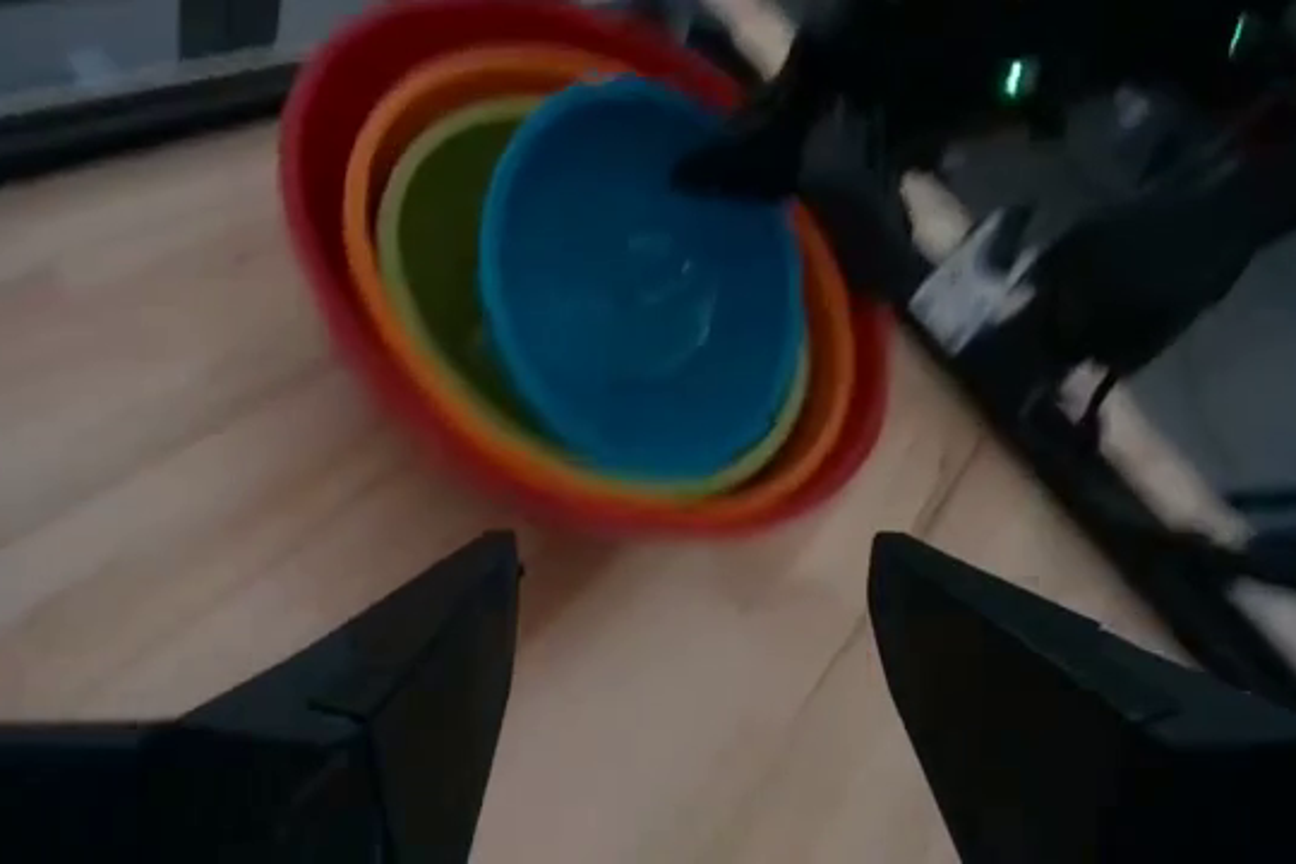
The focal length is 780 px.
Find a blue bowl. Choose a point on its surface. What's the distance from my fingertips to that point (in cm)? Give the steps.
Where the fingertips would meet: pixel (714, 575), depth ≈ 11.0 cm
Blue bowl: pixel (639, 284), depth ≈ 33.7 cm
Ahead = object depth - fingertip depth = 33.7 - 11.0 = 22.7 cm
Right of the fingertips ≈ -1.1 cm
Down from the fingertips ≈ -8.6 cm
Distance = sqrt(ahead^2 + right^2 + down^2) = sqrt(22.7^2 + (-1.1)^2 + (-8.6)^2) = 24.3 cm
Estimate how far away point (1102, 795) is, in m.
0.063
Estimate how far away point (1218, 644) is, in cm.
52.8
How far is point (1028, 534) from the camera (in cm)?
51.6
